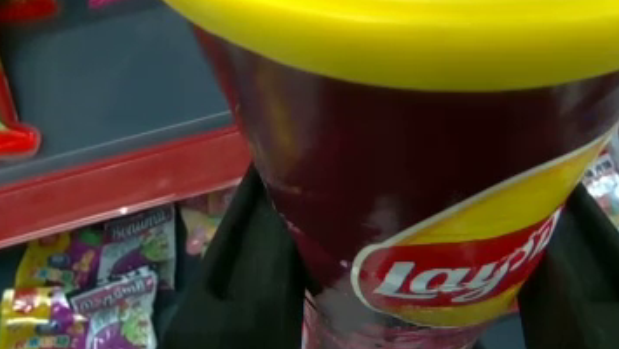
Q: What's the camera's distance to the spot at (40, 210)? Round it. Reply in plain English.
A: Somewhere near 37 centimeters.
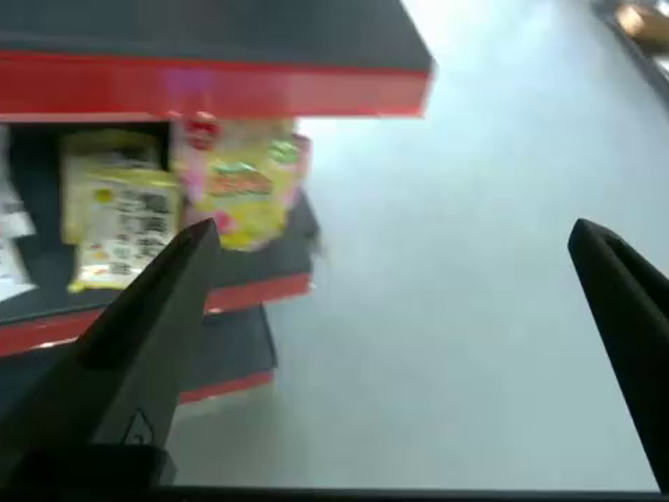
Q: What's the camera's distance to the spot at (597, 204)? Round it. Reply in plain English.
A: Somewhere near 195 centimeters.
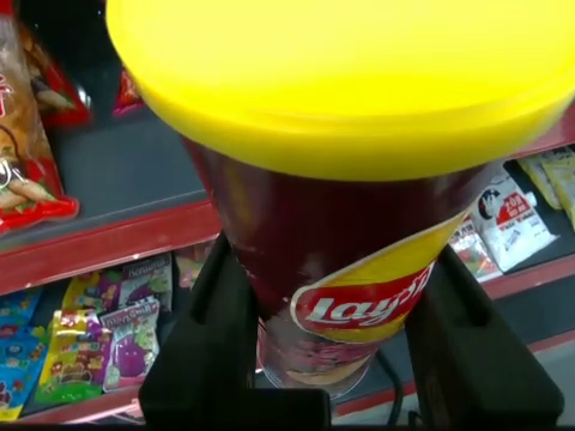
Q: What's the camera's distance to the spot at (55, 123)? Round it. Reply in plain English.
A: Somewhere near 46 centimeters.
